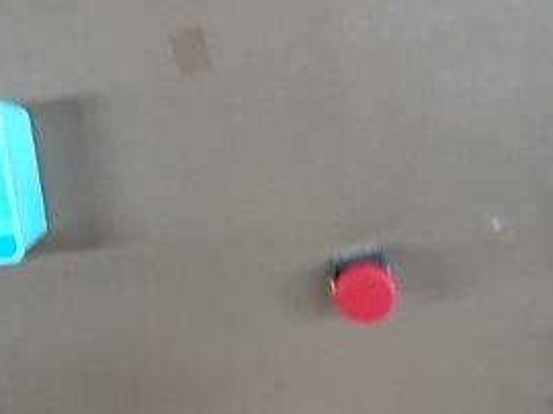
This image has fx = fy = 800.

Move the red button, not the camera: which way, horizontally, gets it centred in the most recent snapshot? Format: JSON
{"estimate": "left"}
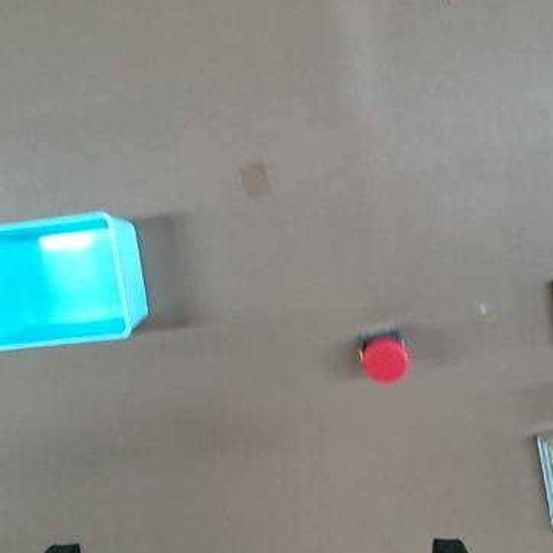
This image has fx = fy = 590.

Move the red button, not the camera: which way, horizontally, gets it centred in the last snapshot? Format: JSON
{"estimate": "left"}
